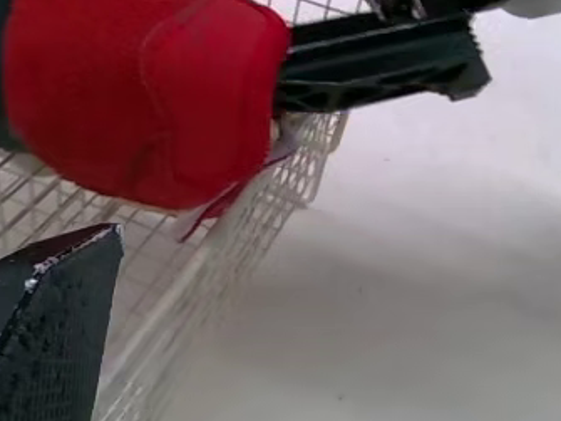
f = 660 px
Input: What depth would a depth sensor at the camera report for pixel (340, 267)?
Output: 12.4 inches
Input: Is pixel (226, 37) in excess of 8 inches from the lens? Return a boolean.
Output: False
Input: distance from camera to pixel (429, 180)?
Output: 14.8 inches
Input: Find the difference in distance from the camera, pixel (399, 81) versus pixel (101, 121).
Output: 0.9 inches
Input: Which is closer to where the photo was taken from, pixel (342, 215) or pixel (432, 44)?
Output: Pixel (432, 44)
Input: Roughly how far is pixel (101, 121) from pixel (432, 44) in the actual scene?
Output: 2.9 inches
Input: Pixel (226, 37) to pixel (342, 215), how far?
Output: 8.7 inches
